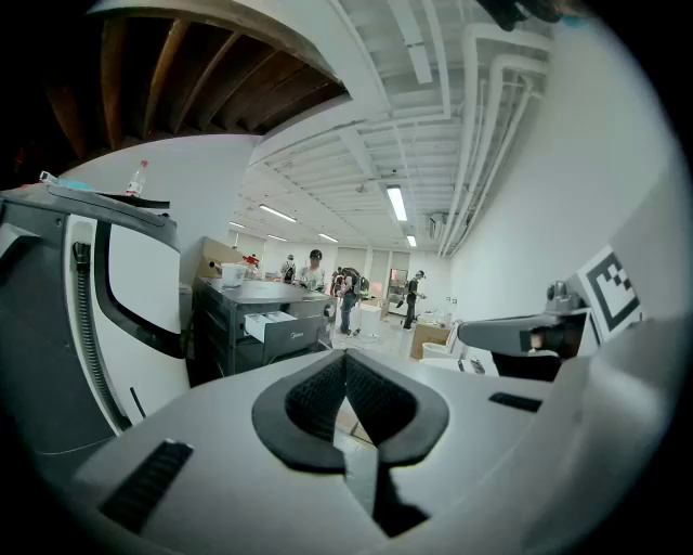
<question>Checking: how far is point <305, 164> from my camera right now? In m, please. Roughly is fine. Format: JSON</question>
<answer>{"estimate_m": 2.2}</answer>
<question>Distance of point <247, 242> from the lens? In m, please. Roughly is fine. Format: JSON</question>
<answer>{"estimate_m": 4.6}</answer>
<question>Answer this for the image: point <482, 226> closer to the camera than point <418, 136>? Format: JSON</question>
<answer>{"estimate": false}</answer>
<question>farther from camera: point <332, 155> or point <315, 197>? Format: JSON</question>
<answer>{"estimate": "point <315, 197>"}</answer>
<question>Tell me the distance from the viewpoint to point <418, 206>. In m, please. Roughly is fine. Format: JSON</question>
<answer>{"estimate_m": 3.0}</answer>
